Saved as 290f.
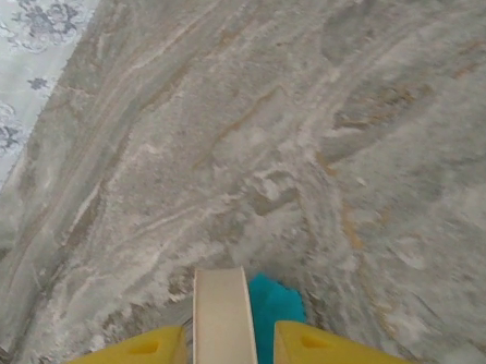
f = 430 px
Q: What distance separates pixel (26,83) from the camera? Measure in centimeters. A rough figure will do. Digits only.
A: 33
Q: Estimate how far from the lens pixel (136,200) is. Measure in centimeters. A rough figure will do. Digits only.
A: 27
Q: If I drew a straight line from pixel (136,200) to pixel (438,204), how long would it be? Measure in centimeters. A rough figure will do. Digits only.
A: 17
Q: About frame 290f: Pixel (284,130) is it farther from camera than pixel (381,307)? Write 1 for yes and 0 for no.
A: 1
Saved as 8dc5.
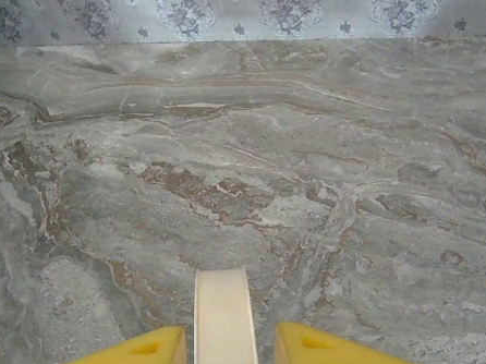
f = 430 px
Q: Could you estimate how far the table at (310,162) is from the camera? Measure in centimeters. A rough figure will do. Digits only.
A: 37
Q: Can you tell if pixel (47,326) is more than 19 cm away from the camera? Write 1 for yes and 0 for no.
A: 1
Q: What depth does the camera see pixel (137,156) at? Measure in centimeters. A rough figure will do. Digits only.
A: 40
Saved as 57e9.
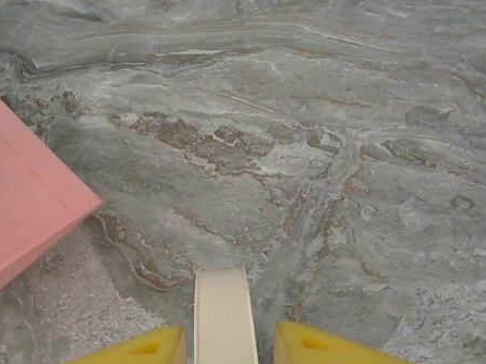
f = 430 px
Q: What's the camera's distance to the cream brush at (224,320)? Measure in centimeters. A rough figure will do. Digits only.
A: 16
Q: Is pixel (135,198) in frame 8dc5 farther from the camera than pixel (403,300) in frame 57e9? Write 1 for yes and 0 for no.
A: 1
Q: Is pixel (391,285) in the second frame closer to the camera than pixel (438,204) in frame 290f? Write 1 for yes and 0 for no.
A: 0
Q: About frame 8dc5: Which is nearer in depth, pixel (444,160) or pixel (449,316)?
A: pixel (449,316)
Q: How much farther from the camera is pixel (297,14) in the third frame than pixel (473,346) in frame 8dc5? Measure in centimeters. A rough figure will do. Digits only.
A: 15
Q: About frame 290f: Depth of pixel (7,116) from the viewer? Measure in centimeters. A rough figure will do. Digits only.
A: 34
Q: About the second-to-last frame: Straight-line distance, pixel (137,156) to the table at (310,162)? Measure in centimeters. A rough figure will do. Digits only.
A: 16
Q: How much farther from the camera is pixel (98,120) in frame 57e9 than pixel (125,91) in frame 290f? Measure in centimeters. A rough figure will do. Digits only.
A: 9
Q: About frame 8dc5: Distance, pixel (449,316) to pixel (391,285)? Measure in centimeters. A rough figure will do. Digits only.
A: 4
